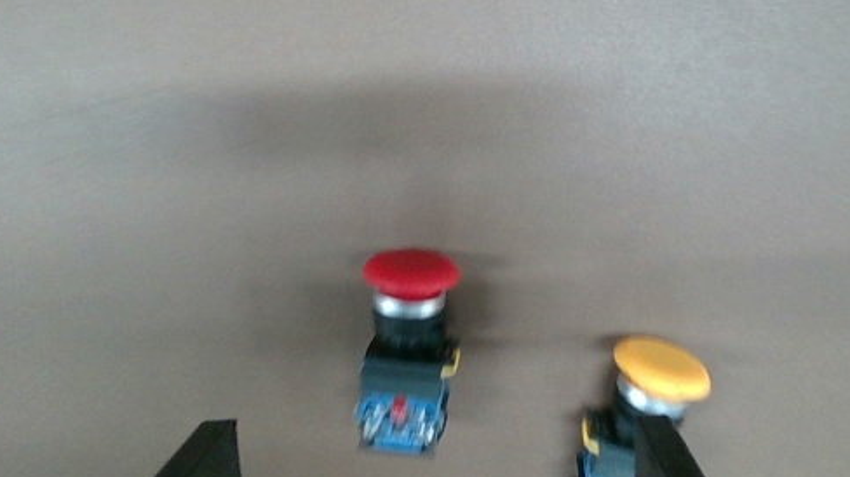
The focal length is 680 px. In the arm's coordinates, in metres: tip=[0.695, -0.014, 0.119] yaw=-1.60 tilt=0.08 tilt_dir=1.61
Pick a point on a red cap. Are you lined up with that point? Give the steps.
Red cap: pixel (413, 275)
Going straight down, the gripper lands at: (476, 290)
Error right in the image ≈ -0.022 m
Error up in the image ≈ 0.013 m
Image right, in the arm's axes = (cos(yaw), sin(yaw)) = (cos(-1.60), sin(-1.60)) = (-0.029, -1.000)
Image up, in the arm's axes = (-sin(yaw), cos(yaw)) = (1.000, -0.029)
Move = error right × image right + error up × image up = -0.022 × (-0.029, -1.000) + 0.013 × (1.000, -0.029) = (0.014, 0.022) m
New position = tip + move = (0.695, -0.014) + (0.014, 0.022) = (0.709, 0.008) m
Length of the move = √(0.014² + 0.022²) = 0.026 m
Lined up (within 0.02 m)? 0.026 ≥ 0.02, so no
